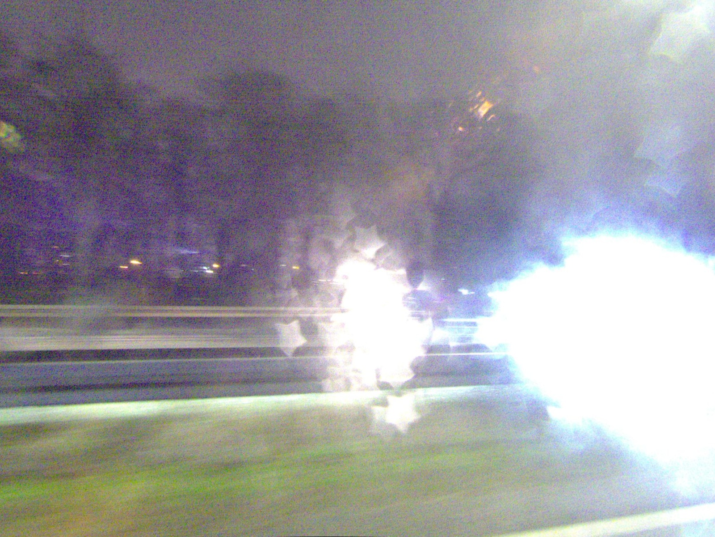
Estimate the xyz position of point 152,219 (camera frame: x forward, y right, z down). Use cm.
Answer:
(2080, -995, -230)

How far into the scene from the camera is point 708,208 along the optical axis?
163ft

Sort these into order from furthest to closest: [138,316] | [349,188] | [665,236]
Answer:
1. [665,236]
2. [349,188]
3. [138,316]

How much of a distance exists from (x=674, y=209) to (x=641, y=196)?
9.20 feet

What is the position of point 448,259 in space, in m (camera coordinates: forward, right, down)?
(36.51, 7.42, -0.69)

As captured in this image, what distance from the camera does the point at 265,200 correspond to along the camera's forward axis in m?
18.5

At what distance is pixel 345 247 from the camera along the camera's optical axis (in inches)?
728

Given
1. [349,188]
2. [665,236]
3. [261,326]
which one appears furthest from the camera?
[665,236]

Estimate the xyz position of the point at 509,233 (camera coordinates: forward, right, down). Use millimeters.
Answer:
(45717, 15357, -3432)

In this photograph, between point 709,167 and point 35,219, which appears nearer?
point 35,219

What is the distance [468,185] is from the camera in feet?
113

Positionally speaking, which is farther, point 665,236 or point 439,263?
point 665,236

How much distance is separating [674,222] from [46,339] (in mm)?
47773

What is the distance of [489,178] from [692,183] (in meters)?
31.9

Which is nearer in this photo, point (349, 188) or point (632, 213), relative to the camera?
point (349, 188)

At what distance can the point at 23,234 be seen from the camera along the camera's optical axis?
2264cm

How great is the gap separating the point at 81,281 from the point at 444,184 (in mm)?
30080

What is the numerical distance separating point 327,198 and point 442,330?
8.84 metres

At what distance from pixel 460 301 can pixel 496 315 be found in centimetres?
103

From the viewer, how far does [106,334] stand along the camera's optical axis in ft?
36.7

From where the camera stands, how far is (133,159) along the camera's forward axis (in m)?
18.2

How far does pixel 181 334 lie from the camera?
11.6 metres

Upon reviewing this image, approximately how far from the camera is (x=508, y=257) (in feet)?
150
